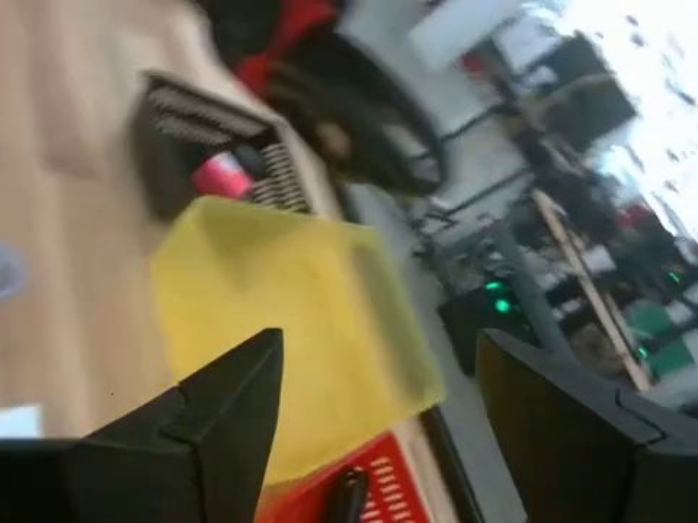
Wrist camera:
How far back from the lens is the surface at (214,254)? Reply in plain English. About 1.3 ft from the camera.
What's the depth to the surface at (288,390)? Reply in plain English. Looks like 1.3 ft.
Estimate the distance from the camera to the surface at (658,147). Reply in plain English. Roughly 9.5 ft from the viewpoint.
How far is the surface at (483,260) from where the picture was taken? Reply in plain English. That's 10.5 ft.
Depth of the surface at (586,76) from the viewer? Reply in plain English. Around 9.8 ft.
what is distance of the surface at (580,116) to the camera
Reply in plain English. The surface at (580,116) sits about 9.9 ft away.
